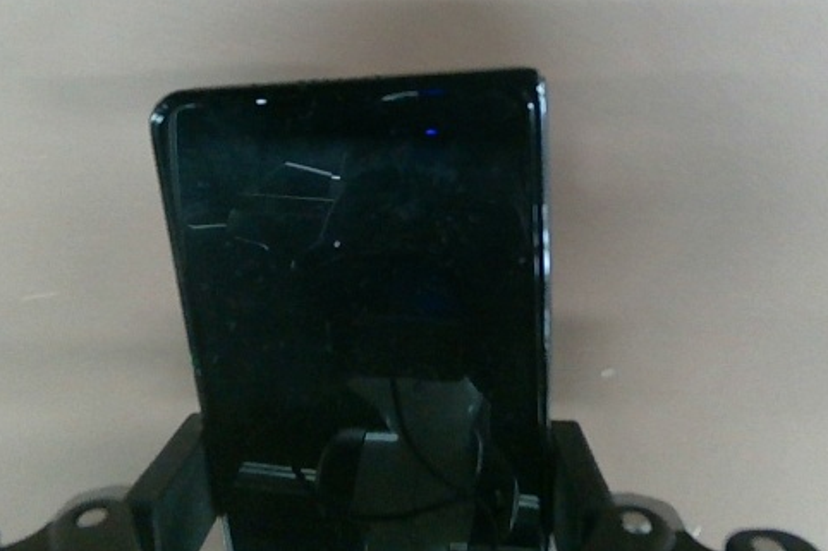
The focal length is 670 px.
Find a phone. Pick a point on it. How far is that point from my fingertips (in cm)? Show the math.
Where the fingertips would meet: at (390, 443), depth: about 16.4 cm
Phone: at (358, 220), depth: about 11.7 cm
Forward = object depth - fingertip depth = 11.7 - 16.4 = -4.7 cm
Right of the fingertips: about -0.3 cm
Down from the fingertips: about -5.6 cm
Straight-line distance = sqrt(forward^2 + right^2 + down^2) = sqrt((-4.7)^2 + (-0.3)^2 + (-5.6)^2) = 7.3 cm
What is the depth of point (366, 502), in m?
0.129
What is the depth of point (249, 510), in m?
0.132
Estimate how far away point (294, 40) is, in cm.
16.3
